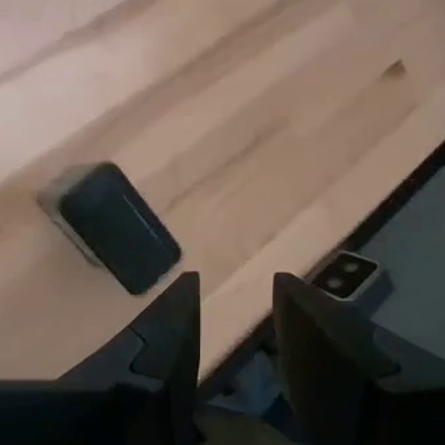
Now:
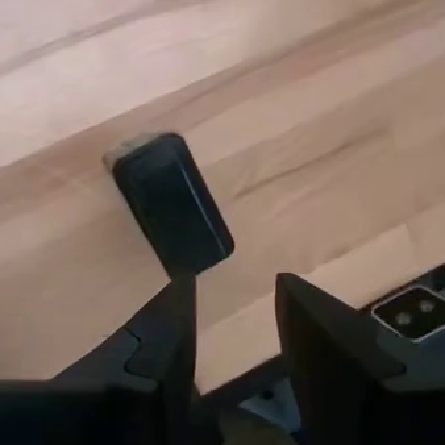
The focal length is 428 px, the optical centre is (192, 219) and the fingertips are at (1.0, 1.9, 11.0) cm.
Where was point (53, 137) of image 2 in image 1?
out of view
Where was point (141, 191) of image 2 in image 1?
[89, 220]
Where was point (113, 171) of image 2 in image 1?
[58, 207]
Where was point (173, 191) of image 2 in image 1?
[119, 214]
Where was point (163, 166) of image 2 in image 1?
[106, 193]
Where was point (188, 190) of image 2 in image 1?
[131, 210]
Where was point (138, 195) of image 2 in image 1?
[86, 224]
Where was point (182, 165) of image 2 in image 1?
[122, 188]
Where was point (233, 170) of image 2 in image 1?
[162, 184]
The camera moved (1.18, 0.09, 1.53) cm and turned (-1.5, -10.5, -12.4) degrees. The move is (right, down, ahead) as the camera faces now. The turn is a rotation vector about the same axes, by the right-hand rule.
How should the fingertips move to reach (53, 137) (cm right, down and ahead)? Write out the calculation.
In image 1: out of view, so can't triangulate
Depth by eye ~ 22.8 cm
Right of the camera = (x - centre x) * depth / focal length = (53 - 192) * 22.8 / 428 = -7.4 cm
Down from the camera = (y - centre y) * depth / focal length = (137 - 219) * 22.8 / 428 = -4.4 cm
Offset = (right, down, depth) - fingertips = (-7.4, -4.4, 22.8) - (1.0, 1.9, 11.0) = (-8.4, -6.3, 11.8) cm
Between the fingers? no
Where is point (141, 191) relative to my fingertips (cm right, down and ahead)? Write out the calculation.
In image 1: (89, 220)
Lens distortion: small
With the camera's turn undone = (89, 220) rotated by (1.5, 10.5, 12.4) degrees = (172, 196)
Disparity in x = 172 - 141 = 31 px
Pixels from centre = 172 - 192 = -20 px
Depth = (focal length * move right - pixels from centre * move ahead) / disparity = (428 * 1.18 - (-20) * 1.53) / 31 = (505.04 - (-30.6)) / 31 = 535.64 / 31 = 17.3 cm
Right of the camera = (x - centre x) * depth / focal length = (141 - 192) * 17.3 / 428 = -2.1 cm
Down from the camera = (y - centre y) * depth / focal length = (191 - 219) * 17.3 / 428 = -1.1 cm
Offset = (right, down, depth) - fingertips = (-2.1, -1.1, 17.3) - (1.0, 1.9, 11.0) = (-3.1, -3.0, 6.3) cm
Between the fingers? no
